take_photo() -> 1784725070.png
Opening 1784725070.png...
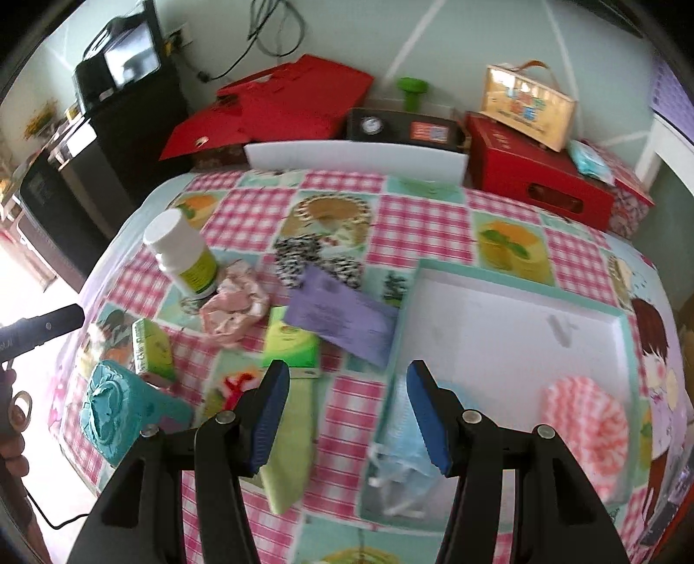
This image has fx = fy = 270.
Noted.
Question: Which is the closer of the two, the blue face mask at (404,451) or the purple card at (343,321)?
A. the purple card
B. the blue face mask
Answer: B

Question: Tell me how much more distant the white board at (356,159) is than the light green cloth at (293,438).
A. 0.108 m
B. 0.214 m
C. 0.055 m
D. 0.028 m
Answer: B

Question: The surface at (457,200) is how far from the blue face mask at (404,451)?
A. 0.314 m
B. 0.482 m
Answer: A

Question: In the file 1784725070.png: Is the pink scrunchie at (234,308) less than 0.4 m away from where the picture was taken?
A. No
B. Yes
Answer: B

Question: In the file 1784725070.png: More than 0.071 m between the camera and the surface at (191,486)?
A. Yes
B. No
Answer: A

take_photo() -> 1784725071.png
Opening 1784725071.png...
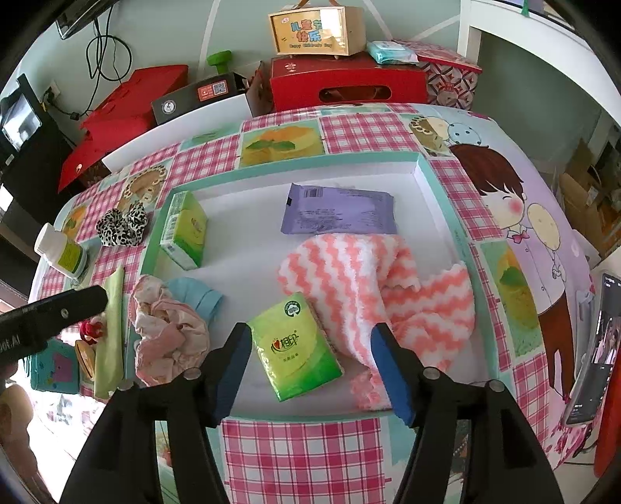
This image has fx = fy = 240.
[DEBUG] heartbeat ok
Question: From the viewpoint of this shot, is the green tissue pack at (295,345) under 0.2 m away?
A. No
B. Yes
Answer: B

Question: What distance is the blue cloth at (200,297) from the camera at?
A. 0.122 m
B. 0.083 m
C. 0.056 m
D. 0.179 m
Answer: D

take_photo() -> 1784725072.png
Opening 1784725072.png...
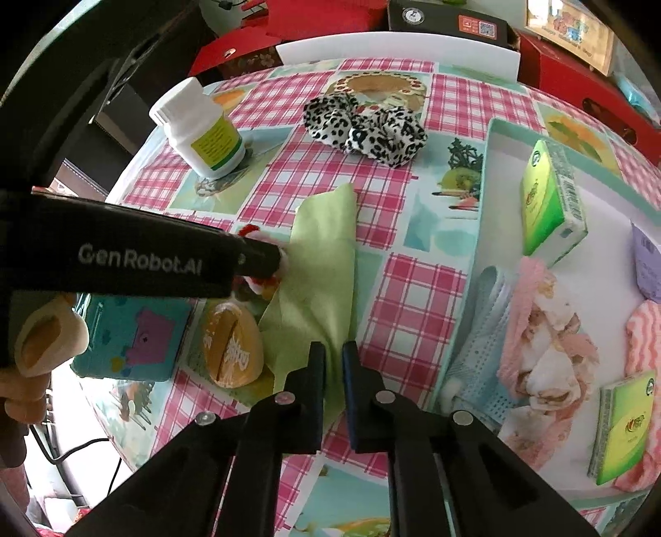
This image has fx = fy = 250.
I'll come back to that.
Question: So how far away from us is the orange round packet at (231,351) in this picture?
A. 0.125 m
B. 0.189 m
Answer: A

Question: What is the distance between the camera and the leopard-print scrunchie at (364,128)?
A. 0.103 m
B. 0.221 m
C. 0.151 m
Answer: C

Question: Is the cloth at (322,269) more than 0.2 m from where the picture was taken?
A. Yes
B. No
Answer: B

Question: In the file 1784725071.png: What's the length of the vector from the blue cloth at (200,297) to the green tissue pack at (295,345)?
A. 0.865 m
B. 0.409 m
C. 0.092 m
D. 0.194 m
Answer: C

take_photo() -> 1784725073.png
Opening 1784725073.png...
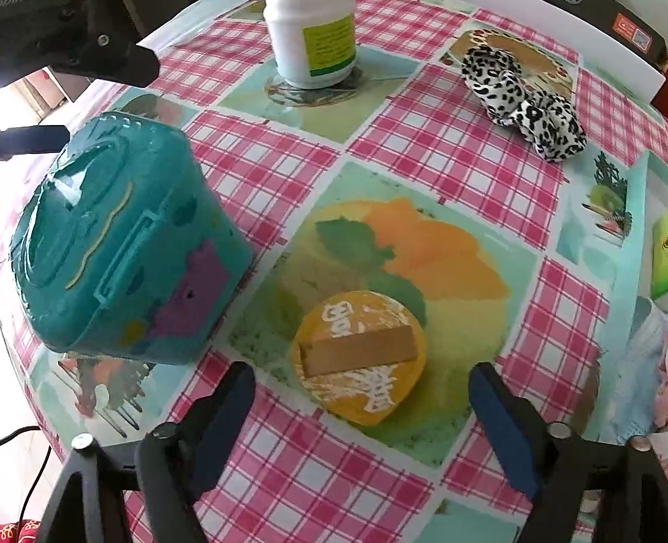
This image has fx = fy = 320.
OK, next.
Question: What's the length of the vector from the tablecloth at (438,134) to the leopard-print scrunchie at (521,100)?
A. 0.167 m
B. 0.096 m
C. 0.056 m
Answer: C

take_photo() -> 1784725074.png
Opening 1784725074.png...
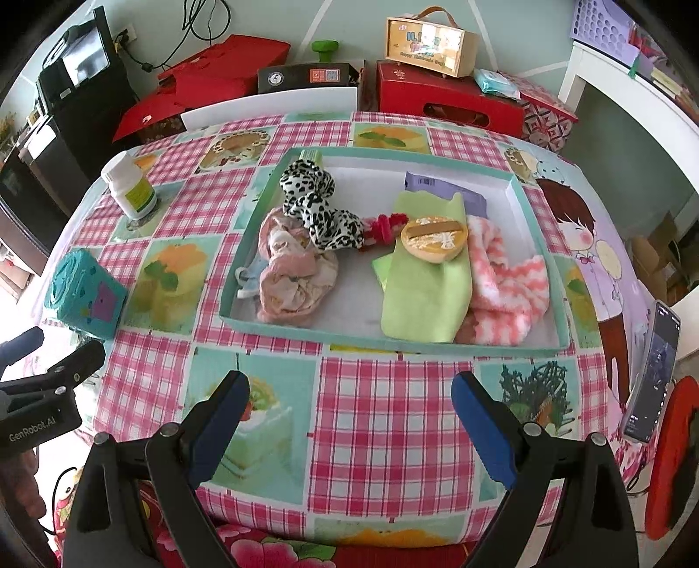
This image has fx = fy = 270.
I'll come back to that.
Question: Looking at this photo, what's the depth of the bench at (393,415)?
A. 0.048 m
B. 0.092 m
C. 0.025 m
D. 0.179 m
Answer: D

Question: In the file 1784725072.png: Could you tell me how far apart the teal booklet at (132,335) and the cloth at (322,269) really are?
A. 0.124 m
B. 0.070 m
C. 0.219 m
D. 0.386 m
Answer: A

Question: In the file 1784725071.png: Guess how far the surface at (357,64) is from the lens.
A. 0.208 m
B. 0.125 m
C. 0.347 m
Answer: C

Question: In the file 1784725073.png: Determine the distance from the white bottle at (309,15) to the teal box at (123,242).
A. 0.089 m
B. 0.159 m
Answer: B

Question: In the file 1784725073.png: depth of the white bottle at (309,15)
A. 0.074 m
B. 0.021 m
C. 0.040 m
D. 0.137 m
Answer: D

